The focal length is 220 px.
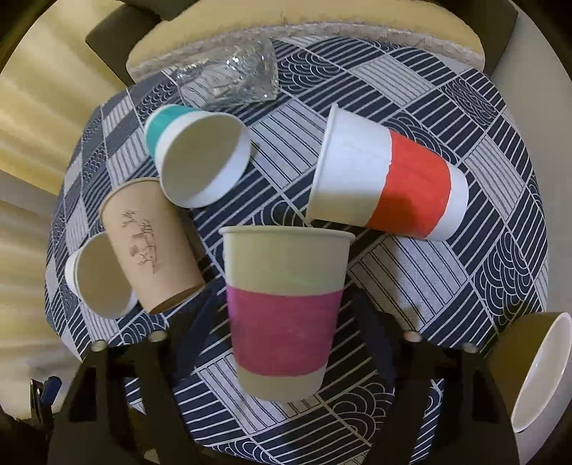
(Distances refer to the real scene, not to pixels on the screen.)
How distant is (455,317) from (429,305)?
2.9cm

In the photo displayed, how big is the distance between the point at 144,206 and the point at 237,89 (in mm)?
116

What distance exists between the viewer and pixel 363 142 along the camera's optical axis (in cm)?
9.1

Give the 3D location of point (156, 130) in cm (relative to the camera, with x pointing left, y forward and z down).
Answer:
(9.8, 13.3, -8.3)

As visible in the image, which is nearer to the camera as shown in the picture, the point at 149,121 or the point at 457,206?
the point at 457,206

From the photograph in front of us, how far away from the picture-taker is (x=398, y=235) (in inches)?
5.68

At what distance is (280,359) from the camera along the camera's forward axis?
0.297ft

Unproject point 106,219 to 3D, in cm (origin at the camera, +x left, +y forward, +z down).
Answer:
(13.2, 12.3, -1.4)

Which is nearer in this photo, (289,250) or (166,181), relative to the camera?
(289,250)

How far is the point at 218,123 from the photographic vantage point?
0.127 meters

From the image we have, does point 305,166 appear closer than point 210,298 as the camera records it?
No

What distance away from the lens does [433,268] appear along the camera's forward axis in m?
0.134

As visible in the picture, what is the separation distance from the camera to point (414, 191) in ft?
0.308

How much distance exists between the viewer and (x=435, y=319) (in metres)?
0.126

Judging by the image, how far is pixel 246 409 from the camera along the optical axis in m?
0.137

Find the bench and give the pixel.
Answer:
(464, 107)

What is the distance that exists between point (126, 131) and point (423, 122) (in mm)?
375

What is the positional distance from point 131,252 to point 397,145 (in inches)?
6.64
